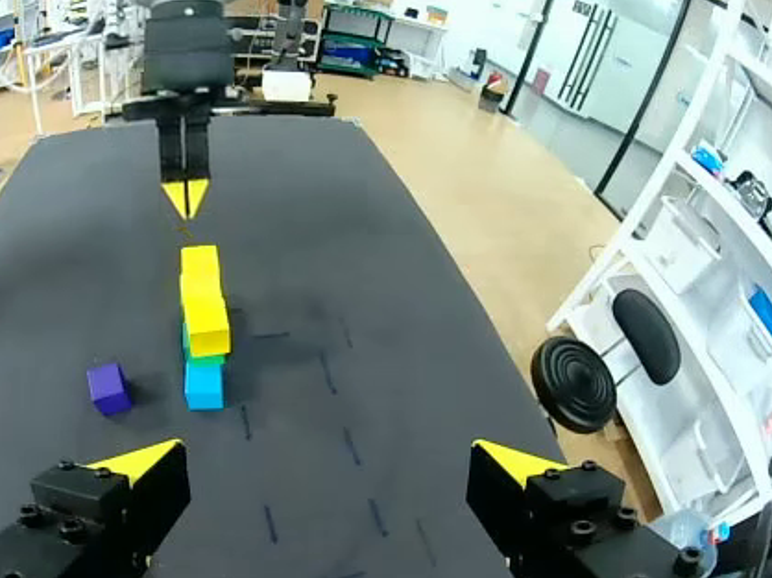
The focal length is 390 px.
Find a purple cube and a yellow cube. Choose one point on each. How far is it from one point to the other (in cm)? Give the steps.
Purple cube: pixel (106, 383), depth ≈ 27.5 cm
Yellow cube: pixel (205, 313), depth ≈ 27.1 cm
Gap in the image plane ≈ 11.2 cm
Depth gap = 27.5 - 27.1 = 0.4 cm
Distance = sqrt(gap in the image plane^2 + depth gap^2) = sqrt(11.2^2 + 0.4^2) = 11.2 cm
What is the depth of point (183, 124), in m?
0.288
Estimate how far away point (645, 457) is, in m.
1.009
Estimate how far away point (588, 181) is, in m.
3.009
